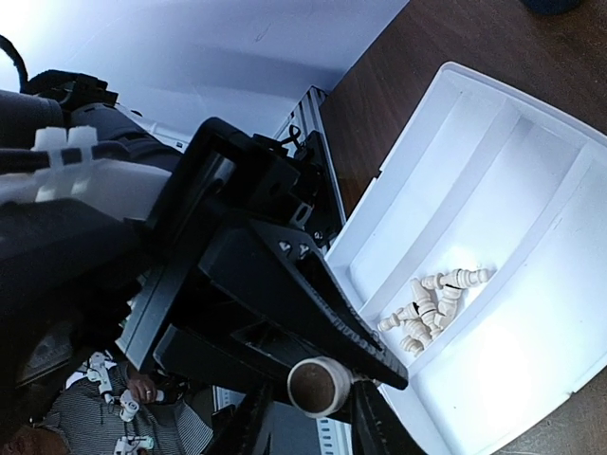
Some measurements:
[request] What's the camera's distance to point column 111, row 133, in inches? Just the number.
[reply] 5.1
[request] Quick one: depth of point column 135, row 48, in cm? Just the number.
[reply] 44.4
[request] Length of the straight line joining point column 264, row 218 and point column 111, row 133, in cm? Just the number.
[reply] 9.1
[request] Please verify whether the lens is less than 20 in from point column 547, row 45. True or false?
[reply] True
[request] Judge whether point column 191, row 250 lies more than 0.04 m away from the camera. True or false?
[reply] True
